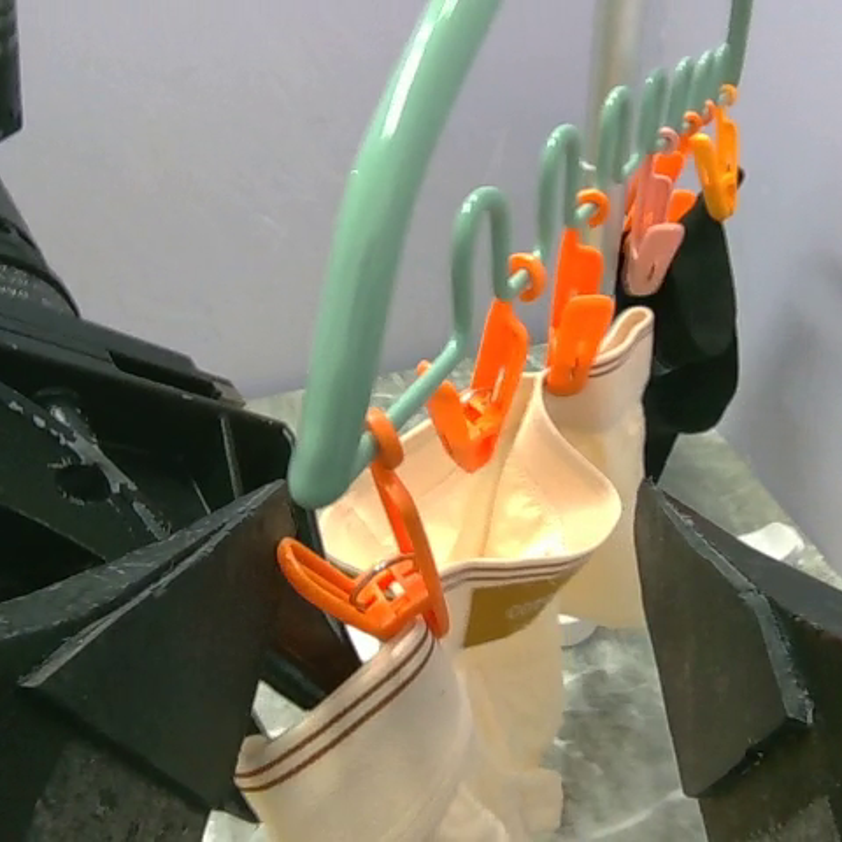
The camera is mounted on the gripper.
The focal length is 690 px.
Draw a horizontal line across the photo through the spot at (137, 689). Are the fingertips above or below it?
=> Above.
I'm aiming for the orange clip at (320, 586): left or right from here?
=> Left.
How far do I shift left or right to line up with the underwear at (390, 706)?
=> Left by 1.5 centimeters.
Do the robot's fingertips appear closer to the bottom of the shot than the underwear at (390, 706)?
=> No.
